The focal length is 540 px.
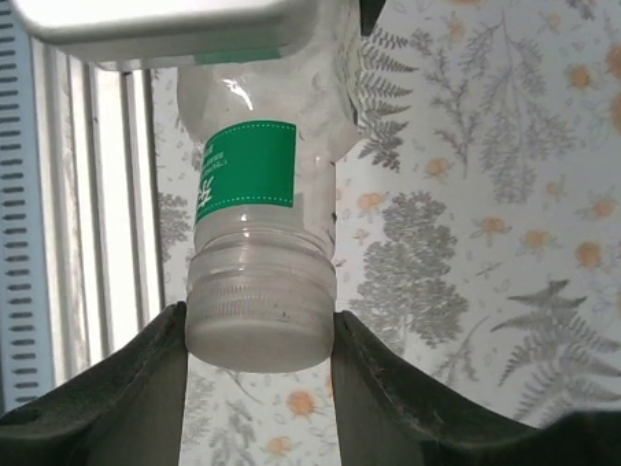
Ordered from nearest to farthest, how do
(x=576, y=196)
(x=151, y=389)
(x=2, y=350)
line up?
(x=151, y=389) → (x=2, y=350) → (x=576, y=196)

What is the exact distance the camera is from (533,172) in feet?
1.431

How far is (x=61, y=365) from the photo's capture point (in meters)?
0.406

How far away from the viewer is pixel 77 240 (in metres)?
0.412

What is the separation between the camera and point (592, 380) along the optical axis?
0.430m

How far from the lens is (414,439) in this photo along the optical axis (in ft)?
0.219

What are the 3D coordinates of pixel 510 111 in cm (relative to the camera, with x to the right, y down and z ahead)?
(15.6, -9.5, 43.8)

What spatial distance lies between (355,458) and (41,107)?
40.7cm

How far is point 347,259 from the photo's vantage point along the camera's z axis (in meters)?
0.423

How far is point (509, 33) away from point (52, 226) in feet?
1.285

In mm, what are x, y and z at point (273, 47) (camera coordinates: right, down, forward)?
(-6, -29, 85)

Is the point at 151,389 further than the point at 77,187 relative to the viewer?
No

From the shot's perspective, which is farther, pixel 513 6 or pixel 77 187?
pixel 513 6

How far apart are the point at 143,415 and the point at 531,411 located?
0.406 metres

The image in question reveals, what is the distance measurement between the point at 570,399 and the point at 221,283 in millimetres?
386

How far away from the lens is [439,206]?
1.412ft

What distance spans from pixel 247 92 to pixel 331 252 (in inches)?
2.03

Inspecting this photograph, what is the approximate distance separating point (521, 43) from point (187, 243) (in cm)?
30.7

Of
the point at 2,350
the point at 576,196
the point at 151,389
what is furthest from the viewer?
the point at 576,196

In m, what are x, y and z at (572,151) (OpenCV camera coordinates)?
(0.204, -0.064, 0.439)

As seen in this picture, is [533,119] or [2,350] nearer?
[2,350]

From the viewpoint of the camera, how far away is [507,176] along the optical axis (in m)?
0.435

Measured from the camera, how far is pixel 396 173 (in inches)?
16.92
